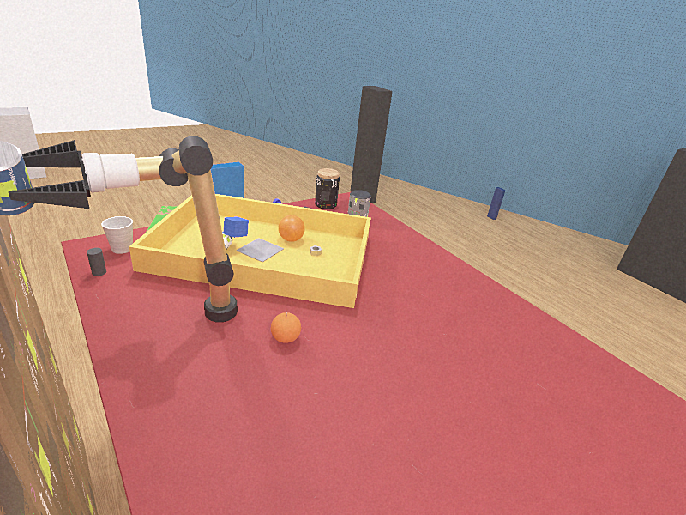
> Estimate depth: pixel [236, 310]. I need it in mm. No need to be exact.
1016 mm
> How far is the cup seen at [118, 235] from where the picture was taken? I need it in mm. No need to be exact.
1170 mm
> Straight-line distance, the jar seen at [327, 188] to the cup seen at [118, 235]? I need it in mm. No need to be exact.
708 mm
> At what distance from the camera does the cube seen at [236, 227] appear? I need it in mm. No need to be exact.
1222 mm
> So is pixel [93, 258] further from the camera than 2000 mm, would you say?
no
